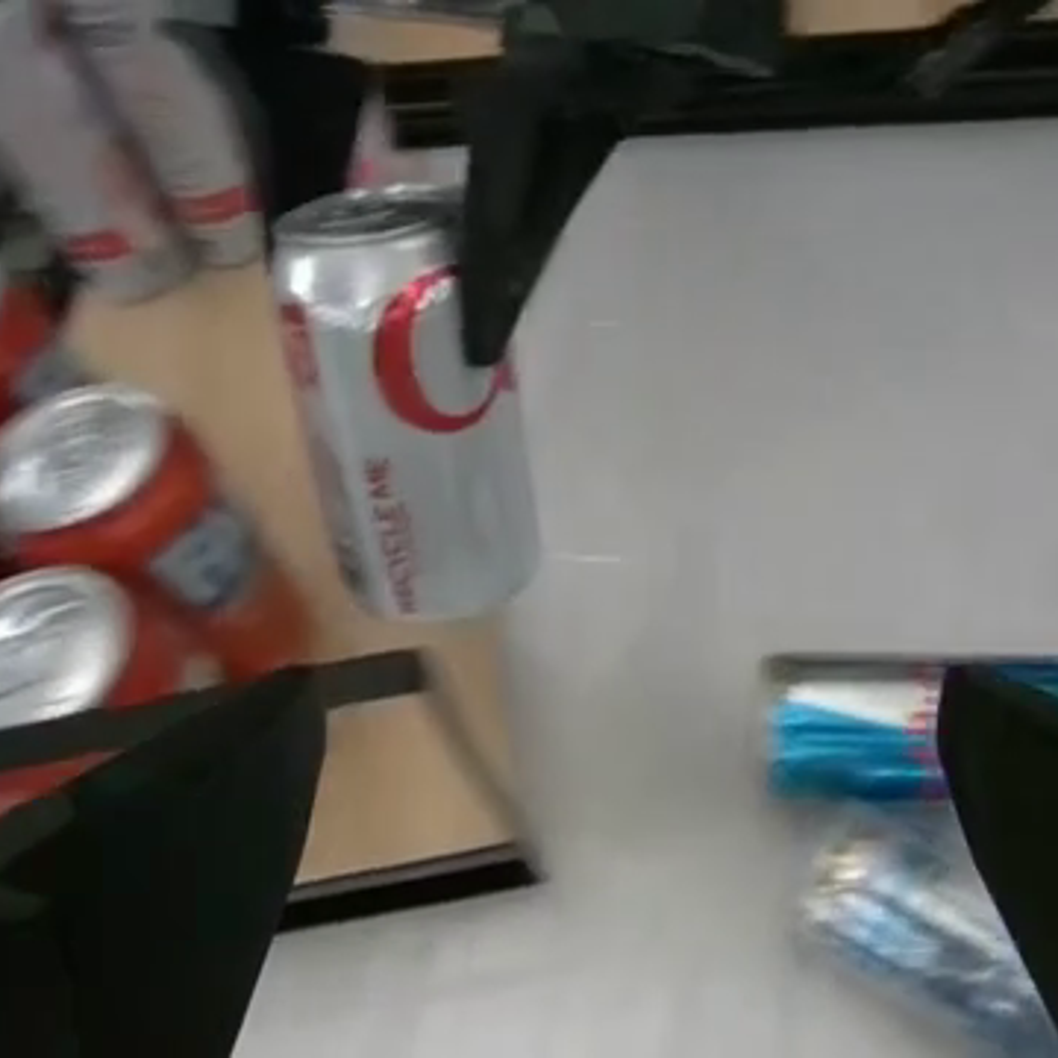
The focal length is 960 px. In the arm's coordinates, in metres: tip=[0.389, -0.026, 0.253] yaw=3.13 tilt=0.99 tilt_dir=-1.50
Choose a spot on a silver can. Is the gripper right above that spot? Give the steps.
Silver can: at (412, 415)
Where the gripper would land: (673, 1053)
Offset right in the image: about -0.053 m
Offset up in the image: about 0.127 m
Image right, in the arm's axes = (cos(yaw), sin(yaw)) = (cos(3.13), sin(3.13)) = (-1.000, 0.012)
Image up, in the arm's axes = (-sin(yaw), cos(yaw)) = (-0.012, -1.000)
Move = offset right * image right + offset up * image up = -0.053 * (-1.000, 0.012) + 0.127 * (-0.012, -1.000) = (0.051, -0.128) m
Target = tip + move = (0.389, -0.026) + (0.051, -0.128) = (0.440, -0.154) m
Distance to move = sqrt(0.051^2 + (-0.128)^2) = 0.138 m
Lined up (within 0.02 m)? 0.138 >= 0.02, so no
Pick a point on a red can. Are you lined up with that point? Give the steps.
Red can: at (98, 480)
Where the gripper would land: (673, 1053)
Offset right in the image: about -0.147 m
Offset up in the image: about 0.123 m
Image right, in the arm's axes = (cos(yaw), sin(yaw)) = (cos(3.13), sin(3.13)) = (-1.000, 0.012)
Image up, in the arm's axes = (-sin(yaw), cos(yaw)) = (-0.012, -1.000)
Move = offset right * image right + offset up * image up = -0.147 * (-1.000, 0.012) + 0.123 * (-0.012, -1.000) = (0.146, -0.125) m
Target = tip + move = (0.389, -0.026) + (0.146, -0.125) = (0.535, -0.151) m
Distance to move = sqrt(0.146^2 + (-0.125)^2) = 0.192 m
Lined up (within 0.02 m)? 0.192 >= 0.02, so no
